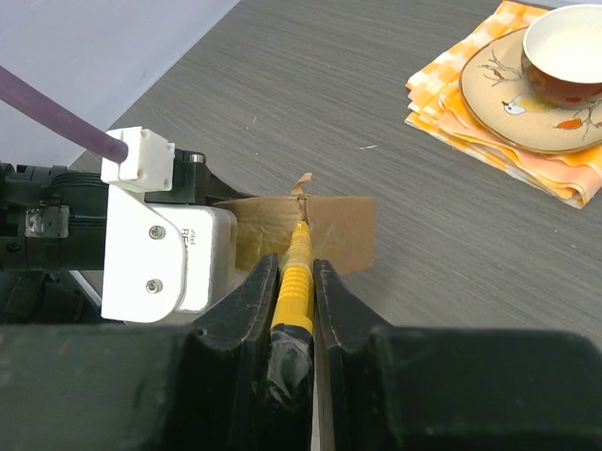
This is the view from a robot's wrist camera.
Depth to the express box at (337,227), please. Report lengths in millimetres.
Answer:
Depth: 226 mm.
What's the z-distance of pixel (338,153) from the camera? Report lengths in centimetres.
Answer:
Somewhere near 49.6 cm.
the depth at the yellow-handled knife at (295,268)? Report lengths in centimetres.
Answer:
Estimated at 11.6 cm.
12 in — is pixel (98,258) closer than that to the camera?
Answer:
Yes.
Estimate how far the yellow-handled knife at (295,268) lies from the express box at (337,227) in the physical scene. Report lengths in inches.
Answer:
4.5 in or so.
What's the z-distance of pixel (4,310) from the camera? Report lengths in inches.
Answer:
14.5 in, roughly.
